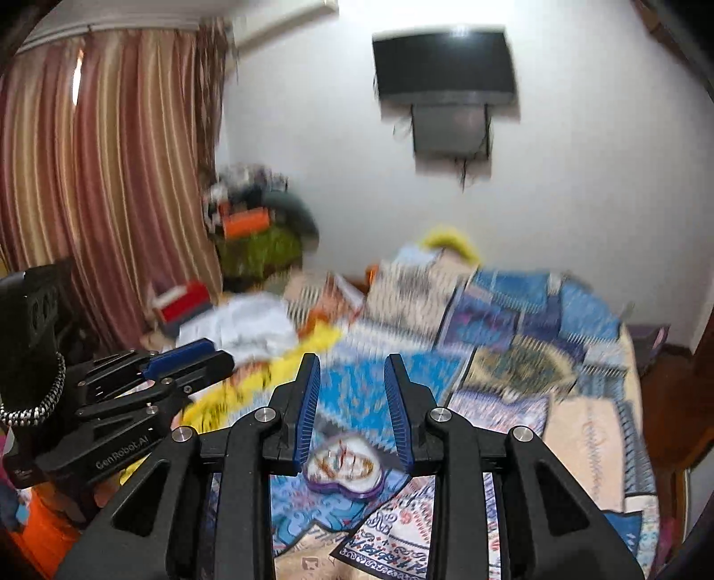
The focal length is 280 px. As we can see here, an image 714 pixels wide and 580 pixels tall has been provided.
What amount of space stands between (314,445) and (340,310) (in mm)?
783

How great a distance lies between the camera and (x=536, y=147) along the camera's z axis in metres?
0.992

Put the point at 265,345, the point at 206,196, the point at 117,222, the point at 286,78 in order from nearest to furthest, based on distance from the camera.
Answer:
the point at 265,345
the point at 117,222
the point at 286,78
the point at 206,196

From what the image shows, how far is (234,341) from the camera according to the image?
0.805 meters

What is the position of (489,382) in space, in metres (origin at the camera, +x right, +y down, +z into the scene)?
(0.255, 0.157, 0.433)

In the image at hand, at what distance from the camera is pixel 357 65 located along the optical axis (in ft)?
3.940

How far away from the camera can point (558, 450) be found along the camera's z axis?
0.813ft

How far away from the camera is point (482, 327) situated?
66.5cm

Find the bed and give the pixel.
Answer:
[512, 357]

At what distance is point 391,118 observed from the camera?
1.294 m

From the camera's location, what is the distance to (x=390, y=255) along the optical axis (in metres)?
1.693

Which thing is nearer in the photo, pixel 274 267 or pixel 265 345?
pixel 265 345

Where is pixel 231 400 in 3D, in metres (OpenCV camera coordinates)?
(-0.300, 0.270, 0.631)

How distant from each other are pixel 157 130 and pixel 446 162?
186.1cm

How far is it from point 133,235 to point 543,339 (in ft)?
6.712

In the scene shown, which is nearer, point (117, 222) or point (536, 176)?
point (536, 176)

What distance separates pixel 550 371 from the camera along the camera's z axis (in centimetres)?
42.8

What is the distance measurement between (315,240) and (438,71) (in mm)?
1362
